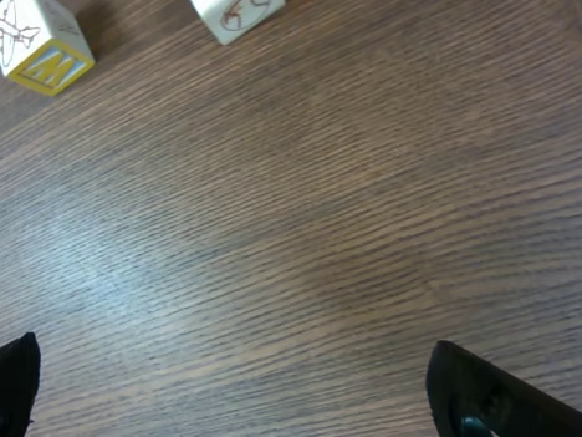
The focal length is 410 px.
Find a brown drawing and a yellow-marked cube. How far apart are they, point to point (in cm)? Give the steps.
Brown drawing: pixel (1, 26), depth: about 17.4 cm
Yellow-marked cube: pixel (34, 34), depth: about 17.0 cm
Gap across the image: about 1.7 cm
Depth gap = 17.4 - 17.0 = 0.4 cm
Straight-line distance = sqrt(gap across the image^2 + depth gap^2) = sqrt(1.7^2 + 0.4^2) = 1.7 cm
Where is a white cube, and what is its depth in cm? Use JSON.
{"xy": [233, 9], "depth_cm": 15.4}
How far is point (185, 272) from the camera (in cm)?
17.7
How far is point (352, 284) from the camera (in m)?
0.155
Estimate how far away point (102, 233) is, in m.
0.190
